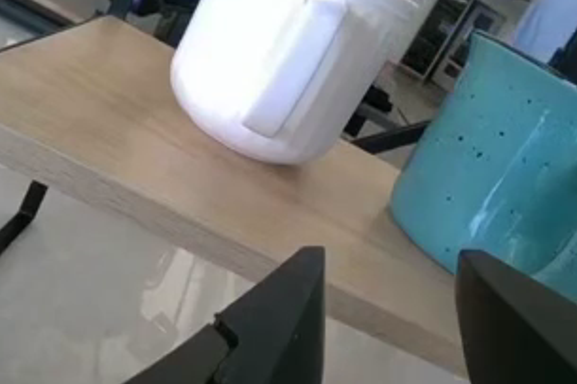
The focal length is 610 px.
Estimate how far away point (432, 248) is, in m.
0.286
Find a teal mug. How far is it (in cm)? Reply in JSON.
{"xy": [542, 171], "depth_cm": 24.9}
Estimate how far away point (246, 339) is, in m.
0.070
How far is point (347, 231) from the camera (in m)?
0.265
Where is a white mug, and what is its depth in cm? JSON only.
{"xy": [286, 36], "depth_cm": 23.2}
